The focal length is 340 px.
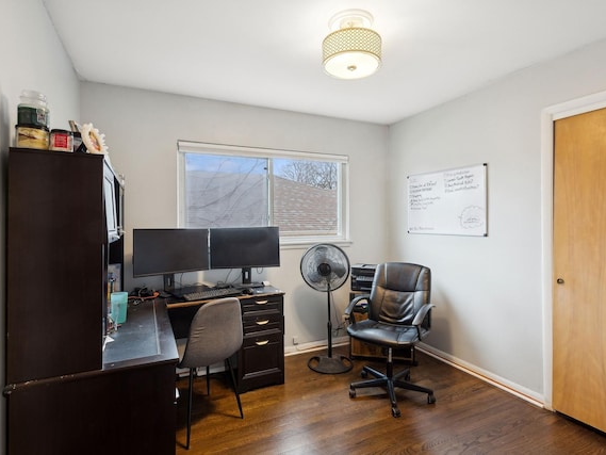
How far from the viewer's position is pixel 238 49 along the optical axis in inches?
88.7

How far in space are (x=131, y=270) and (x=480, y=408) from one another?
288 cm

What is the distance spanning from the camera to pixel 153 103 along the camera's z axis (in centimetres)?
294

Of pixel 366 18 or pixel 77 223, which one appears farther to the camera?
pixel 366 18

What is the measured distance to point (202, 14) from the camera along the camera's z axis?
1.88 m

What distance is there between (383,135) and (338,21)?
90.2 inches

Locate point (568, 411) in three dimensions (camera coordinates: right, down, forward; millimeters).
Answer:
(1794, 1246, 2338)

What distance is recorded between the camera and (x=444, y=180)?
3305 millimetres

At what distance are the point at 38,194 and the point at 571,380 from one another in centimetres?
319

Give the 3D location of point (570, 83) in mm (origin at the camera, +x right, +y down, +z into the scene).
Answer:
(1793, -964, 2319)

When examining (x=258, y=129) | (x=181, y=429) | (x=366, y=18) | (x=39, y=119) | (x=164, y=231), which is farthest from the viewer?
(x=258, y=129)

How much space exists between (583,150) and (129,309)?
318cm

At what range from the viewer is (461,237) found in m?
3.18

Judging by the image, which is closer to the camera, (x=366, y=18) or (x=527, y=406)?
(x=366, y=18)

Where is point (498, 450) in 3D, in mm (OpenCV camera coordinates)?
(1152, 1309, 2031)

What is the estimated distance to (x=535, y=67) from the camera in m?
2.52

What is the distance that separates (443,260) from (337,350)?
143cm

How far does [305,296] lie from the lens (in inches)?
141

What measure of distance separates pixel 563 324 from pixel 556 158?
1147 millimetres

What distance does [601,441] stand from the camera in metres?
2.11

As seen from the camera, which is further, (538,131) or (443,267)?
(443,267)

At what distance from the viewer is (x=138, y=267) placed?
261 centimetres

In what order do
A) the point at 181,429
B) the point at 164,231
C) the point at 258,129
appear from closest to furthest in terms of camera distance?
the point at 181,429 < the point at 164,231 < the point at 258,129
